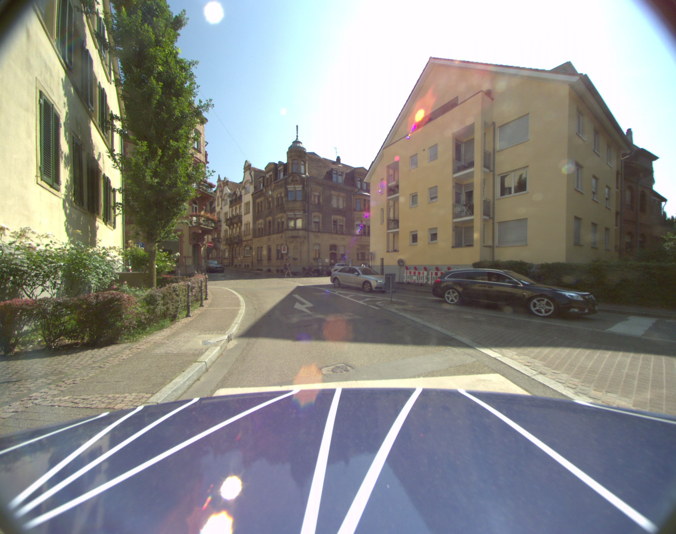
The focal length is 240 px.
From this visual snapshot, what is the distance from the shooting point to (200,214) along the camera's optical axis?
21799 mm

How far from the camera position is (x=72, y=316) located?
378 centimetres

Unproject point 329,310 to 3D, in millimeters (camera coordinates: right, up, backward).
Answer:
(-362, -1460, -8481)

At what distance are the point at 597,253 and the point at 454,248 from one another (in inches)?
338

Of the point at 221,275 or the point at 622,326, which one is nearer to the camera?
the point at 622,326

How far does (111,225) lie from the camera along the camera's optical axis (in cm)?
1084

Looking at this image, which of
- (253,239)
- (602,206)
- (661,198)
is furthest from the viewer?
(253,239)

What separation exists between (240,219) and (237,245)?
4.51 metres

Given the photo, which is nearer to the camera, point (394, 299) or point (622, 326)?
point (622, 326)

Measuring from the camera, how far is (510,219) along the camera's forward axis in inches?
521

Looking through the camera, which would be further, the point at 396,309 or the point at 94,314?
the point at 396,309

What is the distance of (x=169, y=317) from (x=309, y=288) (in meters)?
10.5

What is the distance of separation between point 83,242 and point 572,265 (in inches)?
794

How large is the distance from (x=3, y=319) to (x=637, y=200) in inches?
1309

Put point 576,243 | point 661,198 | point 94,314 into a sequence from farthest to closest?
point 661,198, point 576,243, point 94,314

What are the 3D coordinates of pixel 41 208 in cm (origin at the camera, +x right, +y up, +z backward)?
(-644, 131, -513)

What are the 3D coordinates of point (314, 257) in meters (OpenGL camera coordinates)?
(-3.16, 1.51, -30.12)

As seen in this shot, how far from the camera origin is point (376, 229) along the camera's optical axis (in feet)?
74.2

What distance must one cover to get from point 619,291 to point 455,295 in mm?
6121

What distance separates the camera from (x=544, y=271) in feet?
35.7

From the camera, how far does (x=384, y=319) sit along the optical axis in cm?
716

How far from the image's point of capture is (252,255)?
36.9m

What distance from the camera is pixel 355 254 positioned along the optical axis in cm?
3365
